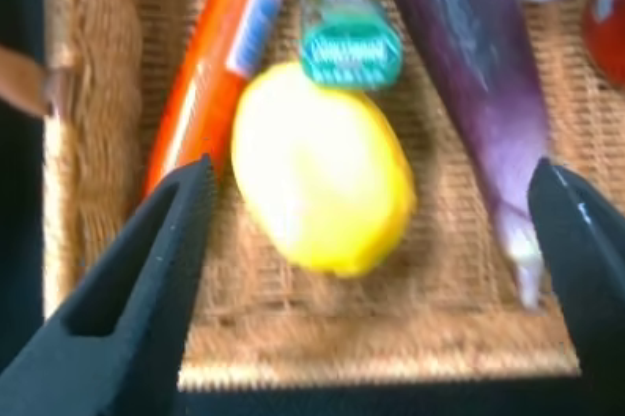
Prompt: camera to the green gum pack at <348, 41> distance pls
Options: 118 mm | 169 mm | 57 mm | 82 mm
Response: 169 mm

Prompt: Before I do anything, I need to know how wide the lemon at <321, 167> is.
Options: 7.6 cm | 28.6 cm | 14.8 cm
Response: 7.6 cm

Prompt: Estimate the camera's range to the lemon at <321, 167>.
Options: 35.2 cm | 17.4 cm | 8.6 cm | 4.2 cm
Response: 17.4 cm

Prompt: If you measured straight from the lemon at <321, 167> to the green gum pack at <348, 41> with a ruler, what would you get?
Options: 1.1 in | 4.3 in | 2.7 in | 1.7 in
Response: 1.7 in

